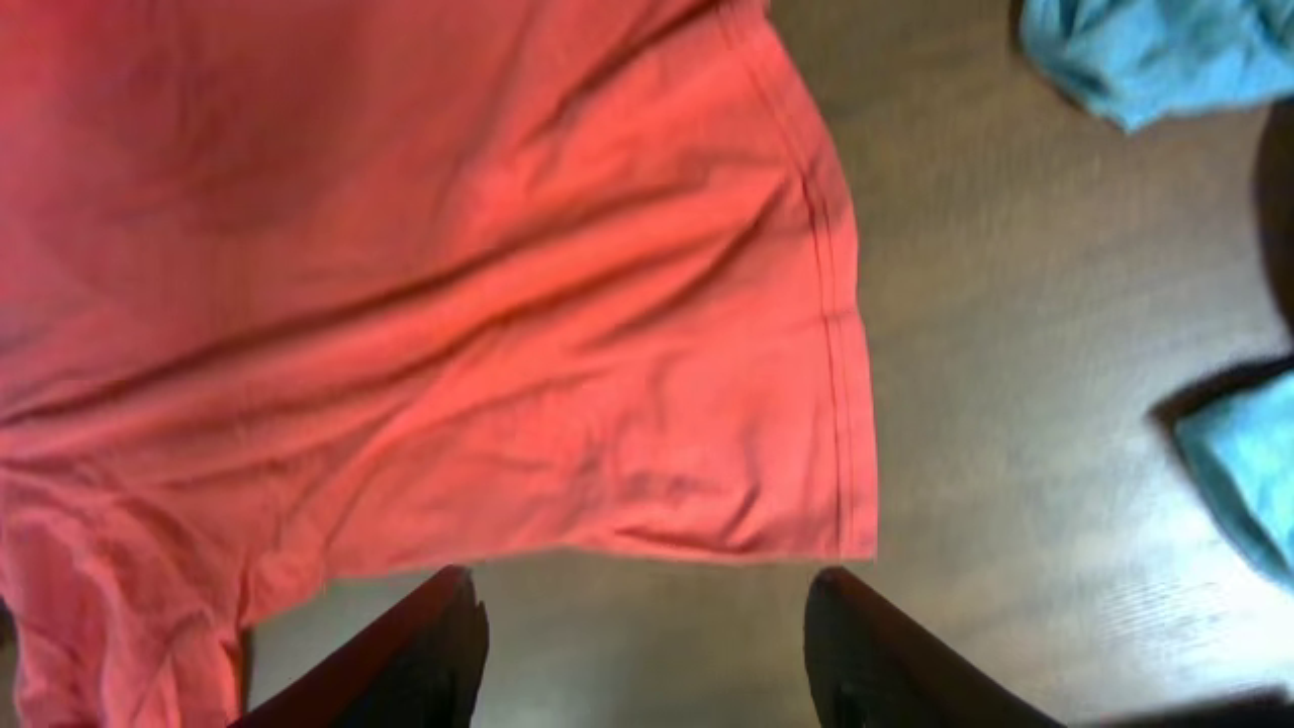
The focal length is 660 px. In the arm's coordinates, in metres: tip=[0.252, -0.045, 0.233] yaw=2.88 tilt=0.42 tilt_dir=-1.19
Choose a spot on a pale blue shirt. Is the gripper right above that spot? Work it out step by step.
Pale blue shirt: pixel (1153, 49)
Where the gripper would land: (767, 386)
Gap right in the picture ≈ 0.146 m
Gap up in the picture ≈ 0.139 m
Picture right, in the arm's axes = (cos(yaw), sin(yaw)) = (cos(2.88), sin(2.88)) = (-0.966, 0.259)
Picture up, in the arm's axes = (-sin(yaw), cos(yaw)) = (-0.259, -0.966)
Move = gap right · picture right + gap up · picture up = 0.146 · (-0.966, 0.259) + 0.139 · (-0.259, -0.966) = (-0.177, -0.096) m
Goal = tip + move = (0.252, -0.045) + (-0.177, -0.096) = (0.075, -0.141) m
Length of the move = √((-0.177)² + (-0.096)²) = 0.201 m
Lined up (within 0.02 m)? 0.201 ≥ 0.02, so no
